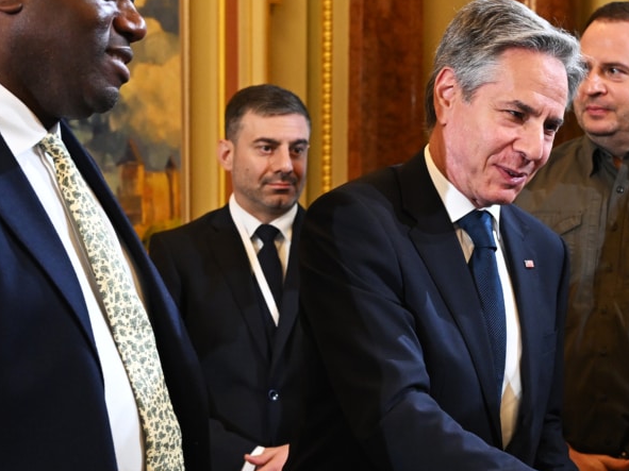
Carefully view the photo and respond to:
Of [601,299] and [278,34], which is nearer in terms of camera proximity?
[601,299]

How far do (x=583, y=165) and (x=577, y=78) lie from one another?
1.10 m

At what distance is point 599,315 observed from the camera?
10.1 feet

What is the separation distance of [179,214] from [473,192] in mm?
2765

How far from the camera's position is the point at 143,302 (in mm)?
1734

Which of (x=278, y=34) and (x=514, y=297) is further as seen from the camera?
(x=278, y=34)

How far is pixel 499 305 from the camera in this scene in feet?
6.71

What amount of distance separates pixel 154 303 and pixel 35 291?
314 mm

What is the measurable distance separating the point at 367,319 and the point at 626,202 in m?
1.42

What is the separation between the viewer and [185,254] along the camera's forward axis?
326 cm

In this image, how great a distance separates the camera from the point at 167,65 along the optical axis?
4668 millimetres

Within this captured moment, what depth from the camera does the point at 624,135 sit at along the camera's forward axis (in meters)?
3.10

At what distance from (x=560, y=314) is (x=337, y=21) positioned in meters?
3.03

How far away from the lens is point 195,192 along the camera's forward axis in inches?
188

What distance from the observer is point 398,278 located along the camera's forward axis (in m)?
1.96

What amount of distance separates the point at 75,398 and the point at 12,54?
457 mm

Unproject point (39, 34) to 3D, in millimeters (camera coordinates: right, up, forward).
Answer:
(-350, 259, 1575)

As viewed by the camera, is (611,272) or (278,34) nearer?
(611,272)

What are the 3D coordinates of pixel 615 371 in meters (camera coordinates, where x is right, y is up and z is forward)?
(0.78, -0.36, 2.99)

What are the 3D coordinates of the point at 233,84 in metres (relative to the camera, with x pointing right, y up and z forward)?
(-0.32, 0.61, 4.82)

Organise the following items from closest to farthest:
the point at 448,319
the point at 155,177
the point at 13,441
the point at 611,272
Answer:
1. the point at 13,441
2. the point at 448,319
3. the point at 611,272
4. the point at 155,177

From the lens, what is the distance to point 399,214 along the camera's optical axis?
6.67 ft

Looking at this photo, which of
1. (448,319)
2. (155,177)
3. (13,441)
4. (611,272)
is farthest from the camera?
(155,177)
